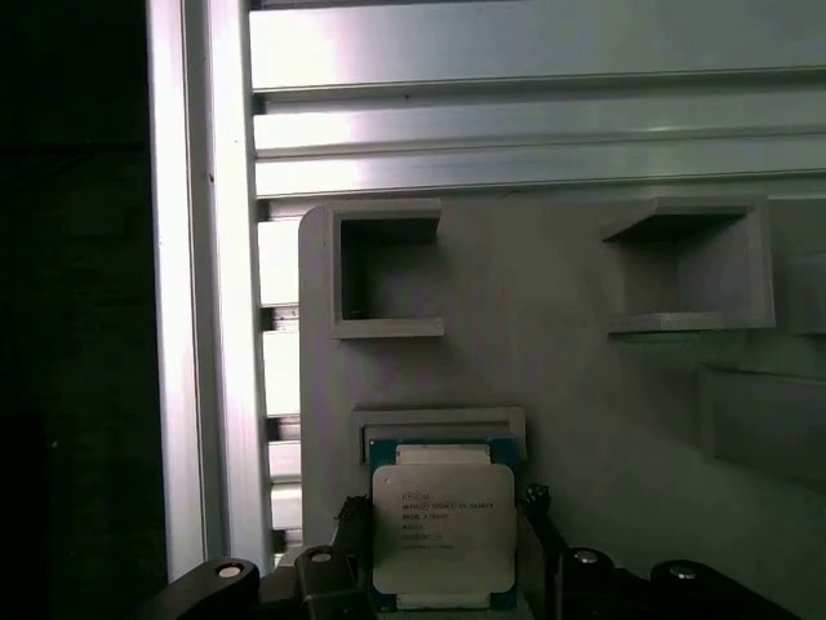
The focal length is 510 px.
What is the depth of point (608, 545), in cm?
17.8
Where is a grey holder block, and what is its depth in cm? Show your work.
Position in the image: (692, 255)
Opposite edges: (622, 266), (769, 261)
Span in pixels = √((769 − 622)² + (266 − 261)²) = 147 px
Physical span ≈ 4.6 cm
Distance from the camera = focal length × physical span / span in pixels = 510 × 4.6 / 147 = 16.0 cm
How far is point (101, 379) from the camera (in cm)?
100.1
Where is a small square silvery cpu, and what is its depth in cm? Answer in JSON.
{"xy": [443, 496], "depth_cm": 15.5}
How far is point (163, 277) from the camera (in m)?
0.18
